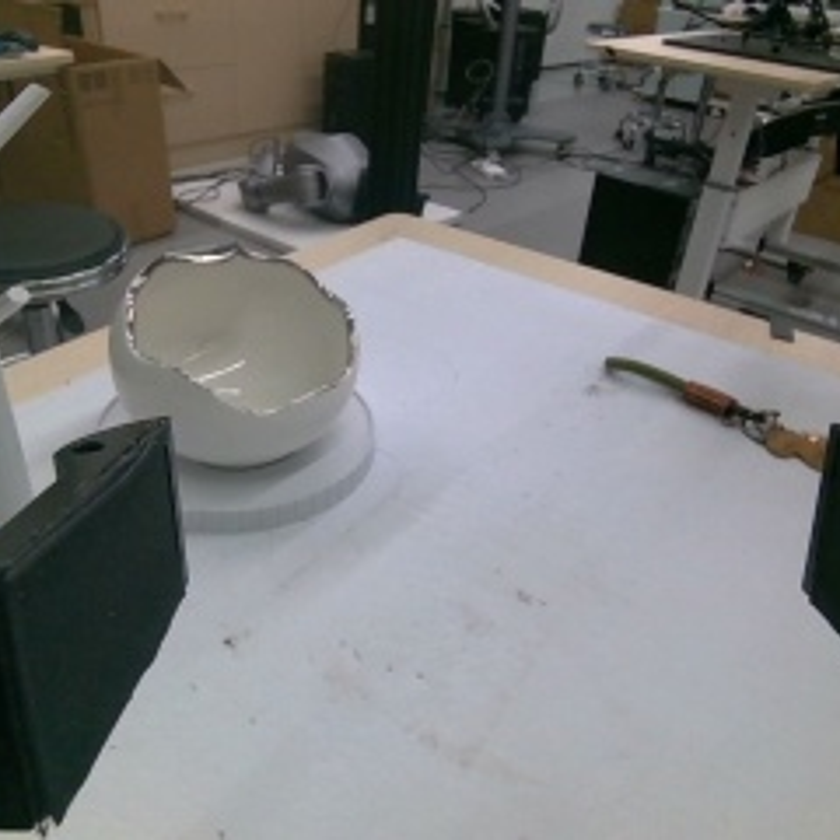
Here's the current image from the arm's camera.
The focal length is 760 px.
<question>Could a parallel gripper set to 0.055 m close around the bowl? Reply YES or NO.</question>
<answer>NO</answer>
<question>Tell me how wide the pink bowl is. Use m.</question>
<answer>no pink bowl in this image</answer>
